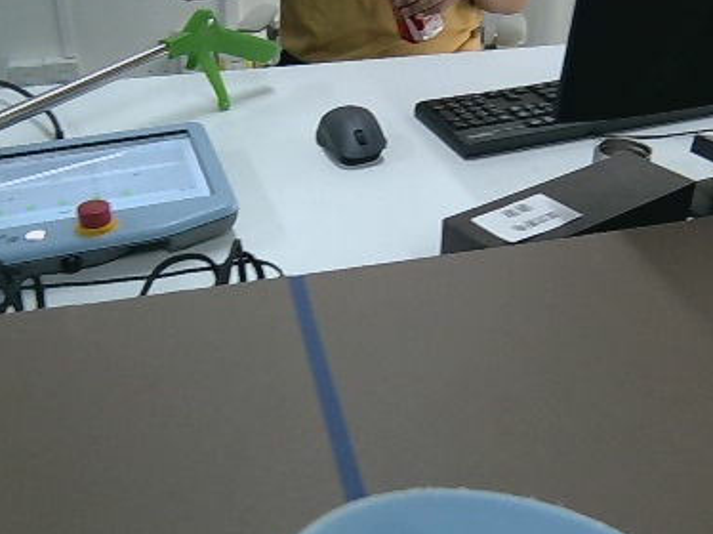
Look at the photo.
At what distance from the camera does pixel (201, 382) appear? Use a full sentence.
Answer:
The depth of pixel (201, 382) is 0.485 metres.
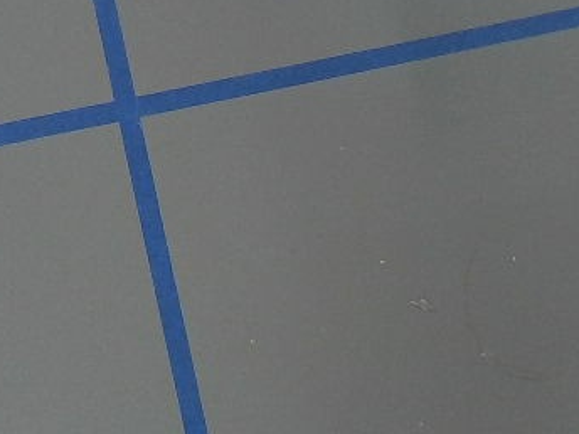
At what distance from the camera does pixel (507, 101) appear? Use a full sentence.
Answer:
The depth of pixel (507, 101) is 0.385 metres.
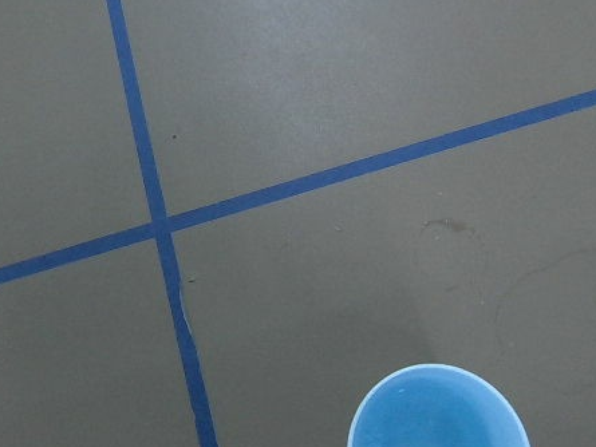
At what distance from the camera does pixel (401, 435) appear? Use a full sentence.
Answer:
The depth of pixel (401, 435) is 0.346 metres.
